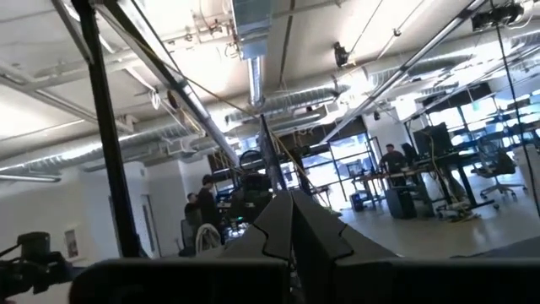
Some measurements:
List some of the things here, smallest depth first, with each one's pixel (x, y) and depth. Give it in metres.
1. black metal pole: [126, 233]; 0.723 m
2. coiled white cable: [207, 237]; 2.256 m
3. silver air duct: [252, 19]; 2.618 m
4. black ceiling spotlight: [506, 14]; 3.582 m
5. black ceiling spotlight: [341, 56]; 4.256 m
6. black office chair: [495, 161]; 4.446 m
7. black standing desk: [445, 163]; 4.474 m
8. black computer monitor: [436, 140]; 4.554 m
9. black computer monitor: [411, 154]; 4.975 m
10. silver air duct: [288, 102]; 5.086 m
11. silver air duct: [278, 125]; 5.666 m

